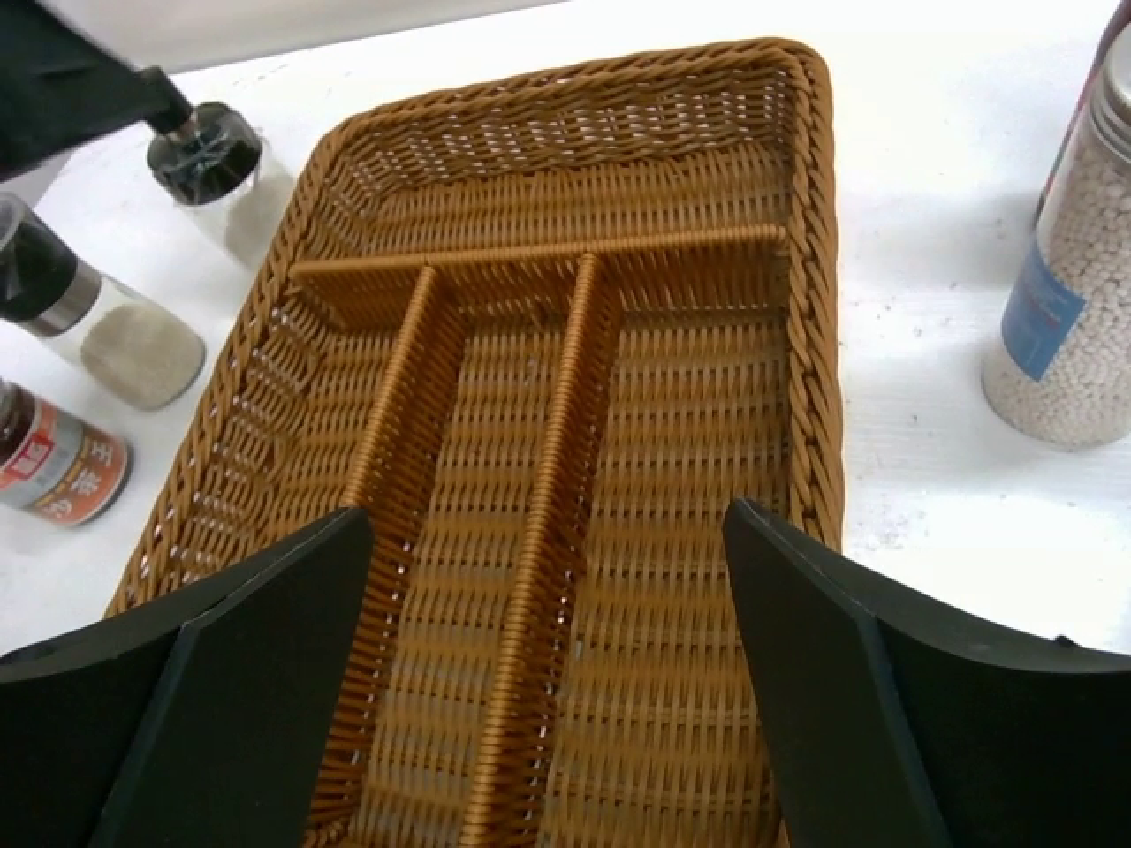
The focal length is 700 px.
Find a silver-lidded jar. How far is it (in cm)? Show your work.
Position in the image: (92, 318)
Edges: (51, 347), (105, 276)
Size in the image = √((105 − 51)² + (347 − 276)²) = 89 px
Physical size ≈ 4.9 cm
Depth = focal length × physical size / size in the image = 700 × 4.9 / 89 = 38.5 cm
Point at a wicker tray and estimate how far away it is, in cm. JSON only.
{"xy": [536, 331], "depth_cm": 36.5}
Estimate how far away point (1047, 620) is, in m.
0.246
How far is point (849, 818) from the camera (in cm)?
8.3
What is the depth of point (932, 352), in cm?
30.6
